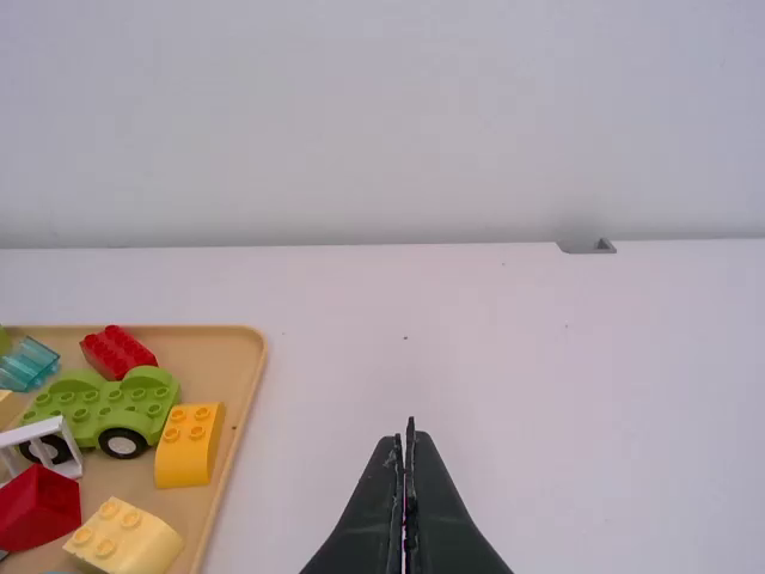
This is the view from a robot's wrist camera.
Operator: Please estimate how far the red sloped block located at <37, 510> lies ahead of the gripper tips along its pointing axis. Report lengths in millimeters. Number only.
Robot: 99
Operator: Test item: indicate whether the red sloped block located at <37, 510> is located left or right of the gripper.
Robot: left
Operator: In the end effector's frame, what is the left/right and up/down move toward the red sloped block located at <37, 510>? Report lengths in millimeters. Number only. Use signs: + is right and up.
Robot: [-188, -139]
